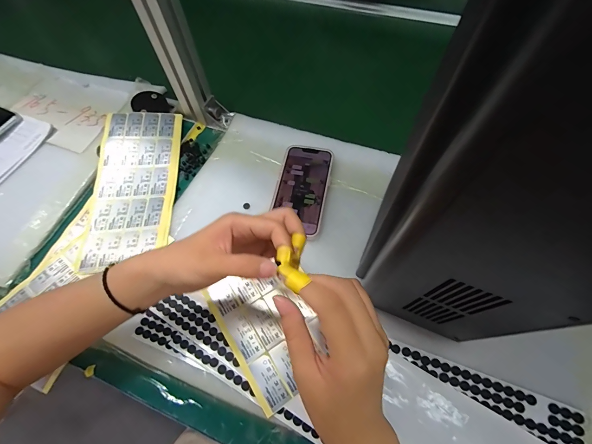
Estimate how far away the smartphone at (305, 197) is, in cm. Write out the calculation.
Edges: (324, 149), (307, 236)
Real size across the line of sight ≈ 13.2 cm
Size in pixels = √((324 - 307)² + (236 - 149)²) = 89 px
Focal length ≈ 290 px
Depth = focal length · real size / size in pixels = 290 · 13.2 / 89 = 43.0 cm
